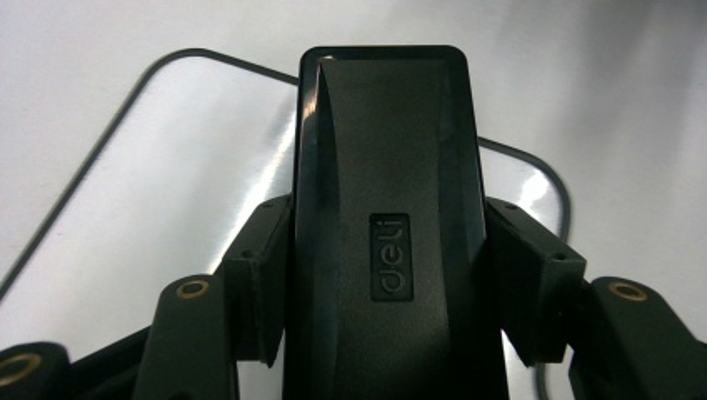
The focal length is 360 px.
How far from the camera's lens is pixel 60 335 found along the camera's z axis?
0.371ft

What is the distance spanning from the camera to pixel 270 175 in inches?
5.09

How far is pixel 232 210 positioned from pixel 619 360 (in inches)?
4.35

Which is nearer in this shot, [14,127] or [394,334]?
[394,334]

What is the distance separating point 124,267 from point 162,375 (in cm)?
9.1

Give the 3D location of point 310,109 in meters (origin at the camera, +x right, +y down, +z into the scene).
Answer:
(-0.011, -0.023, 0.092)

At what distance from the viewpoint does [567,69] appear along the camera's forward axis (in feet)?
0.483

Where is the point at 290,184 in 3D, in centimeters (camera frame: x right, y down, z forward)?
(-2.2, -0.6, 12.8)

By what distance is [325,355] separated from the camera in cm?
7.4

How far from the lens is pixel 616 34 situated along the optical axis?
0.500 ft

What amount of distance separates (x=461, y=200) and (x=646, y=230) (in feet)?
0.288

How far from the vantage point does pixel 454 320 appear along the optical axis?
0.076m

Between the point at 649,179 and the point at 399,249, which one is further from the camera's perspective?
the point at 649,179

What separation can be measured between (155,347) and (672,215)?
0.161 metres

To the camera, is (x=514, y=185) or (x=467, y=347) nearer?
(x=467, y=347)

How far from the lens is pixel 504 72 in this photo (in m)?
0.147

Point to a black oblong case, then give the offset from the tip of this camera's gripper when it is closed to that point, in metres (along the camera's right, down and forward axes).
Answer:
(387, 167), offset (-0.001, -0.015, -0.026)

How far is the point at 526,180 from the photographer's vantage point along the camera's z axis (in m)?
0.128
